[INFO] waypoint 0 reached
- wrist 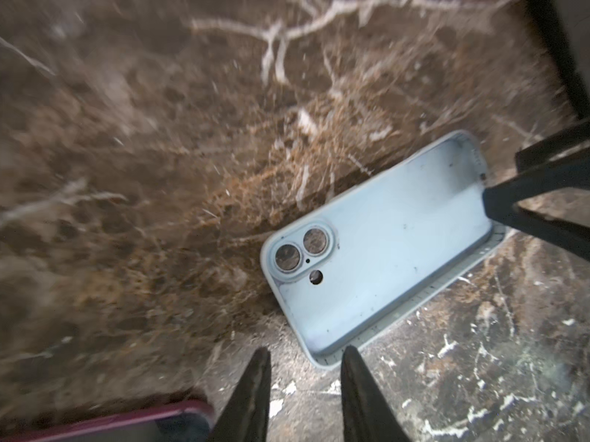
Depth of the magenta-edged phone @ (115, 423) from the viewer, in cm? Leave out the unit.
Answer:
11.1
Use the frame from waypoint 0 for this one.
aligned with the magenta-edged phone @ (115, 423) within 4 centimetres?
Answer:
No
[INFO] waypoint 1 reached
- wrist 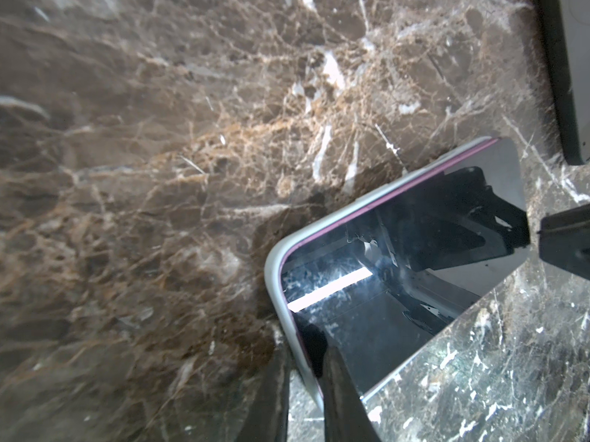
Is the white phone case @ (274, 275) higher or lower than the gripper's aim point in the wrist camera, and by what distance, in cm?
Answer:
3.3 up
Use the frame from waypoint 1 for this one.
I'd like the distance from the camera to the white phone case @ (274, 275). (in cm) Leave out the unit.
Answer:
8.6
